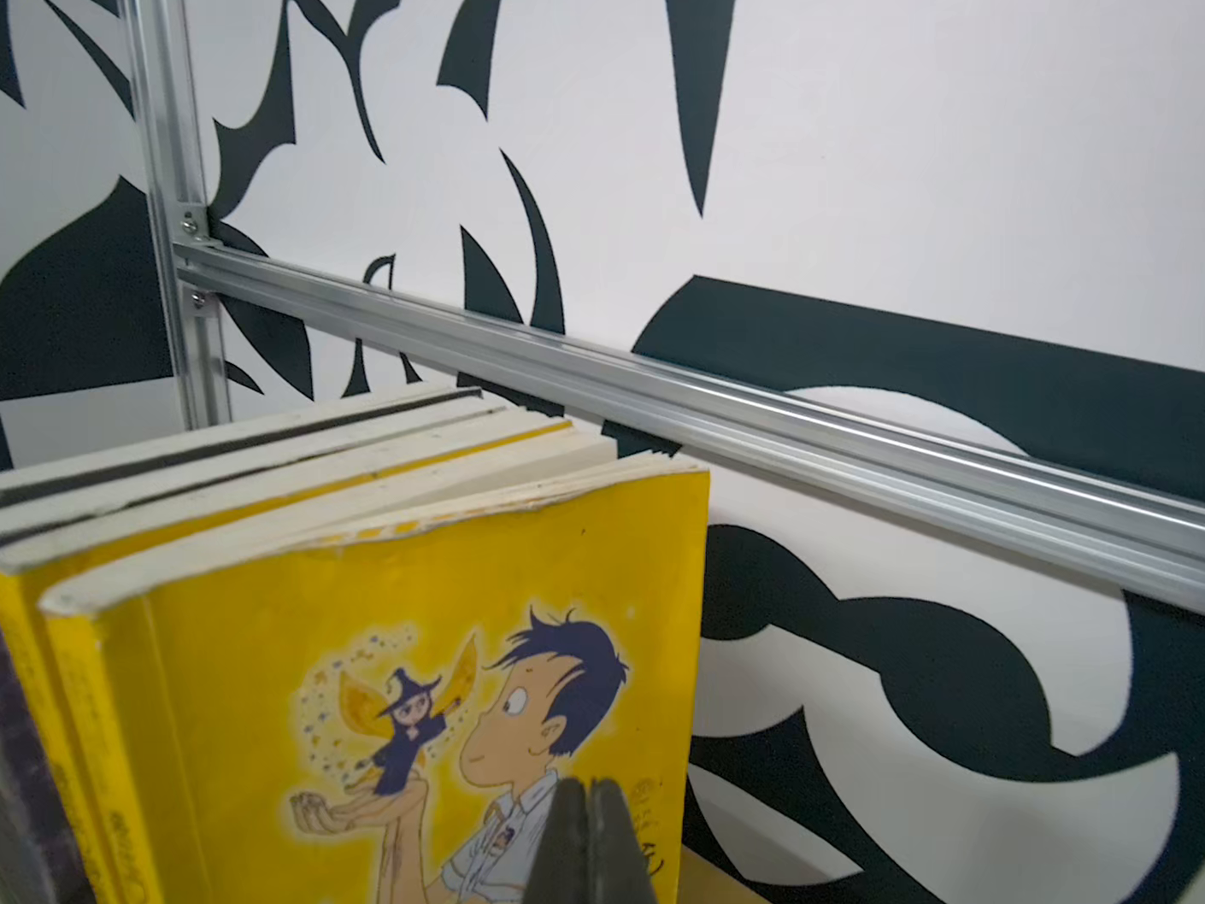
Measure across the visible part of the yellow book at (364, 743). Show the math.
Actual span ≈ 15.3 cm
Edges: (91, 779), (692, 702)
Span in the image = √((692 - 91)² + (779 - 702)²) = 606 px
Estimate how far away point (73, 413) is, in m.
0.500
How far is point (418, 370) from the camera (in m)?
0.429
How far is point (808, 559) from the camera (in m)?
0.316
